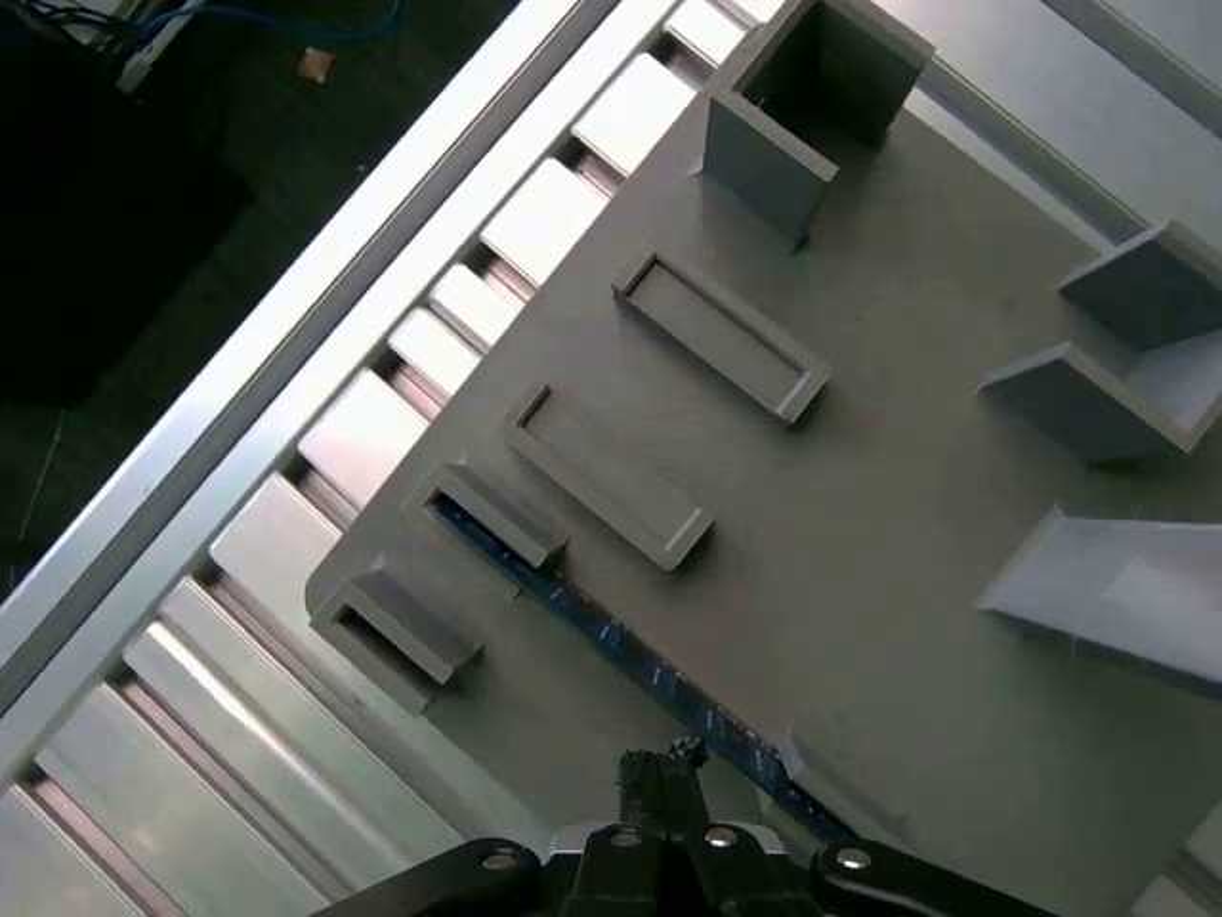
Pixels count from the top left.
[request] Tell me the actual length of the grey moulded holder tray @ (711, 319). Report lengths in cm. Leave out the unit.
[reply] 5.8
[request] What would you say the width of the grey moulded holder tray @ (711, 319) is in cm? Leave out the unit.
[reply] 1.7
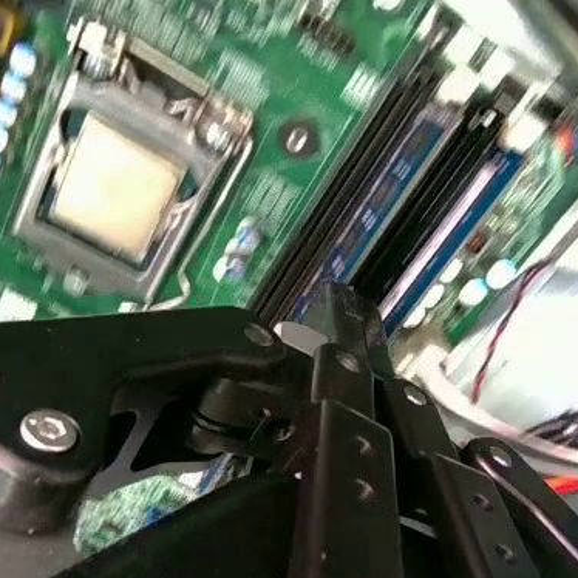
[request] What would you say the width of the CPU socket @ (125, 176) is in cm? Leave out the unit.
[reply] 4.6
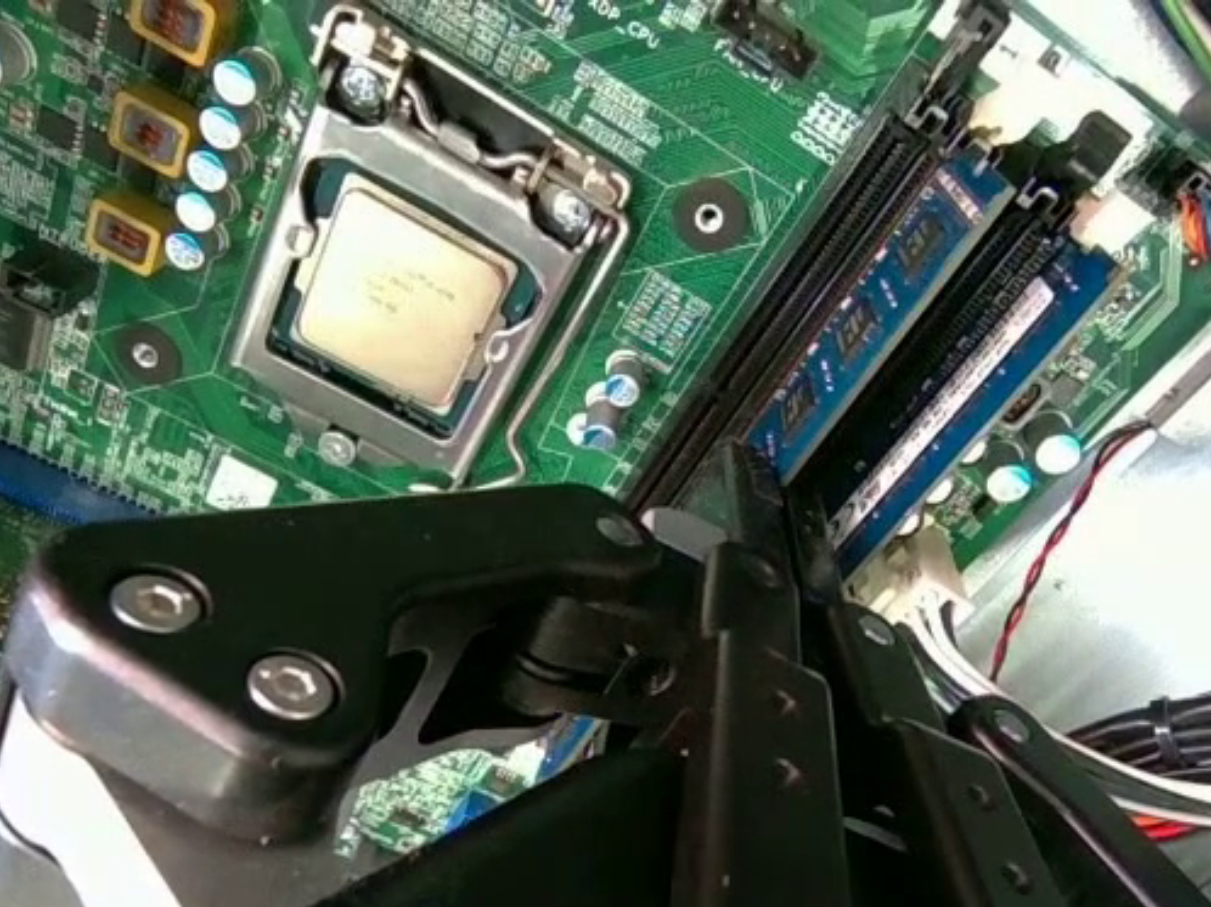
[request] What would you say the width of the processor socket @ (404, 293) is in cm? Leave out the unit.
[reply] 3.1
